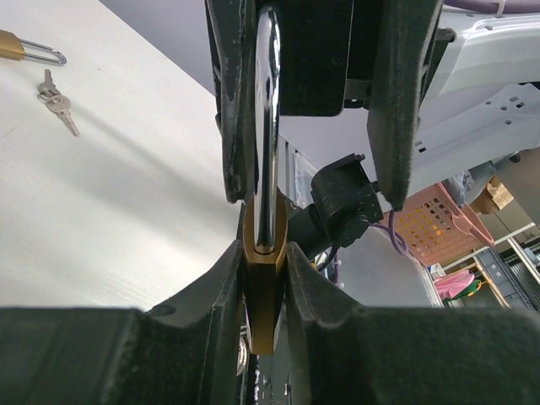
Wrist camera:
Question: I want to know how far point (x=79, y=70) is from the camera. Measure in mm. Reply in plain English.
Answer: Point (x=79, y=70) lies at roughly 381 mm from the camera.

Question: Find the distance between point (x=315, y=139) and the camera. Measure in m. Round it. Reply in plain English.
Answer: The camera is separated from point (x=315, y=139) by 0.72 m.

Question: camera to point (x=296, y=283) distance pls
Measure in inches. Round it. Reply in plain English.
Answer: The z-distance from the camera to point (x=296, y=283) is 4 in.

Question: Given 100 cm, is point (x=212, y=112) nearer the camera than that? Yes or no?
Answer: Yes.

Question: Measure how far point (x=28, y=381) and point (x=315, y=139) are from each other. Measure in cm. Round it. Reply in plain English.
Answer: A straight line from point (x=28, y=381) to point (x=315, y=139) would be 72 cm long.

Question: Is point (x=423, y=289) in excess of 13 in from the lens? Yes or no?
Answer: Yes.

